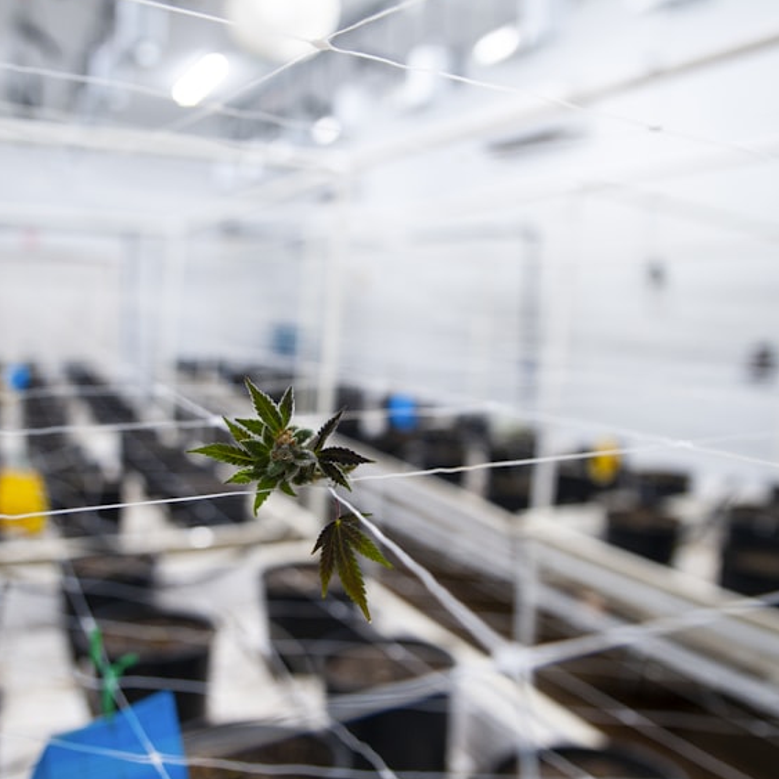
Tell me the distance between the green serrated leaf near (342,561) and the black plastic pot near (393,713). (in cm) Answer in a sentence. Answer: Taking depth into account, the green serrated leaf near (342,561) and the black plastic pot near (393,713) are 65.1 cm apart.
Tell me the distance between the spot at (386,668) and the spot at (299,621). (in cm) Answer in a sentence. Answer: Taking depth into account, the spot at (386,668) and the spot at (299,621) are 23.8 cm apart.
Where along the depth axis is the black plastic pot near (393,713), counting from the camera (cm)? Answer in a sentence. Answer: The camera depth at the black plastic pot near (393,713) is 110.3 cm.
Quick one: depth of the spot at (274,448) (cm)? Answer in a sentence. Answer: The distance between the lens and the spot at (274,448) is 55.8 cm.
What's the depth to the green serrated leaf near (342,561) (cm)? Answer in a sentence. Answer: From where the picture was taken, the green serrated leaf near (342,561) is about 54.0 cm away.
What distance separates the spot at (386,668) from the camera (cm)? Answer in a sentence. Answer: The z-distance from the camera to the spot at (386,668) is 131.3 cm.
